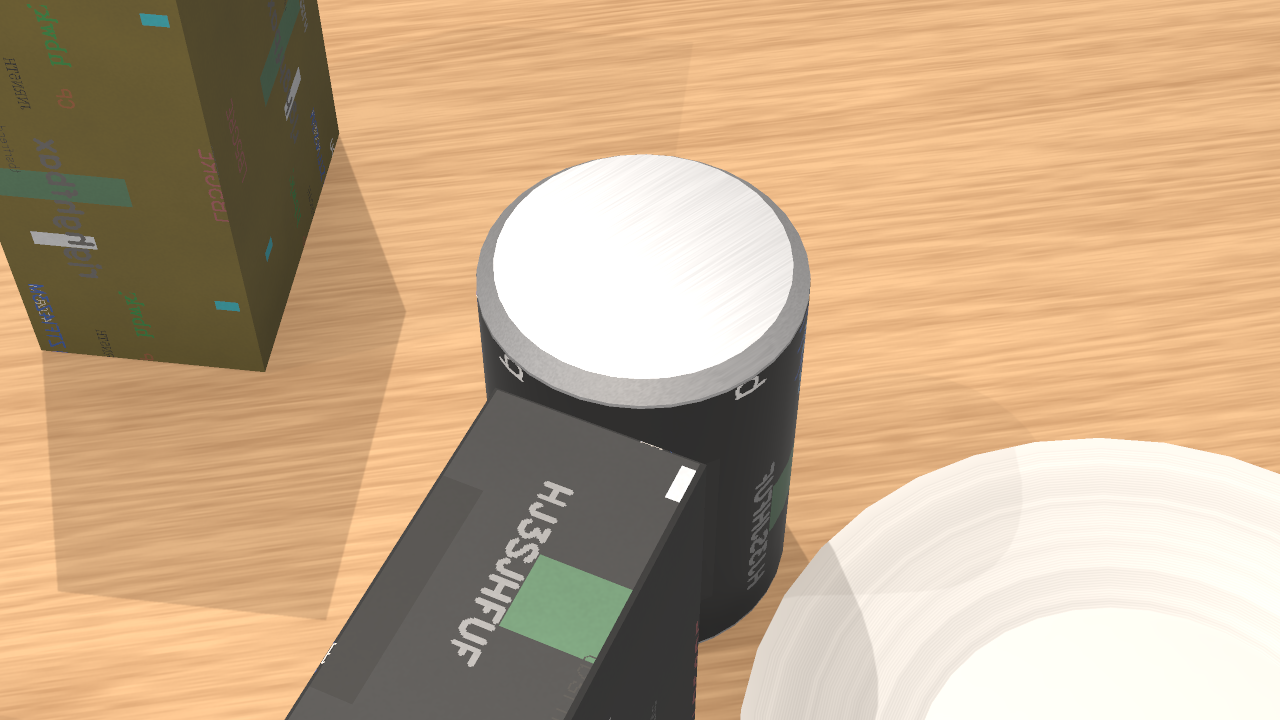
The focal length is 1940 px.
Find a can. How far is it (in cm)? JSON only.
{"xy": [662, 336], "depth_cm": 41.4}
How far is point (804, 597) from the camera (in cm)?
47.9
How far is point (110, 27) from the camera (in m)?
0.450
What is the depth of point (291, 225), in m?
0.560
